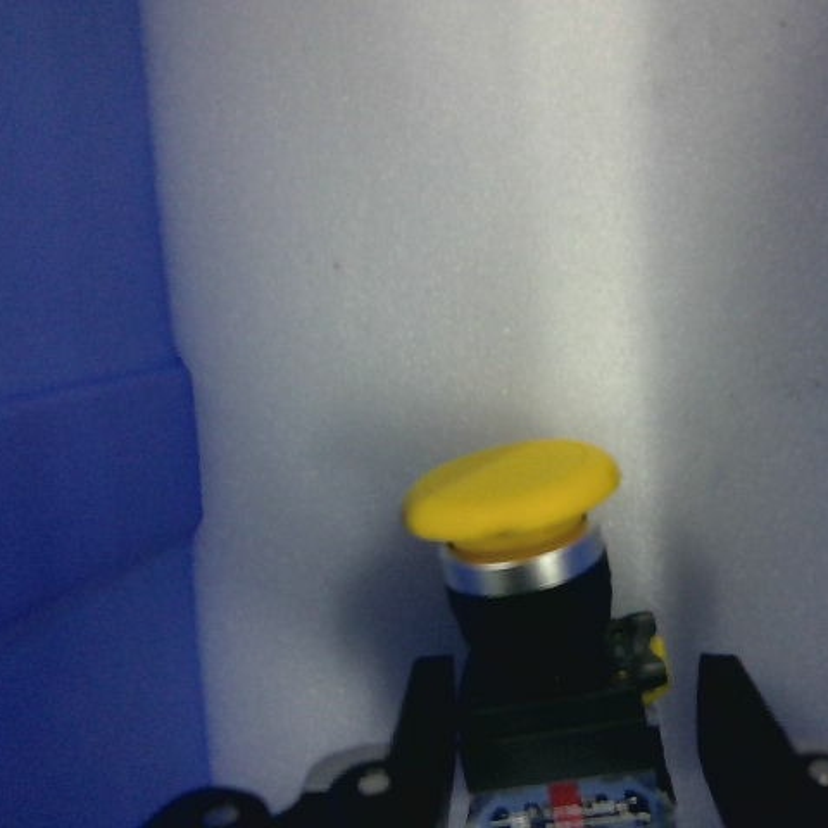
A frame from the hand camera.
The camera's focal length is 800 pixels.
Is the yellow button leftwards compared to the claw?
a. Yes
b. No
a

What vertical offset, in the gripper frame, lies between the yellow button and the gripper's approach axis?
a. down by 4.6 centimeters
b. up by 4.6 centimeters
b

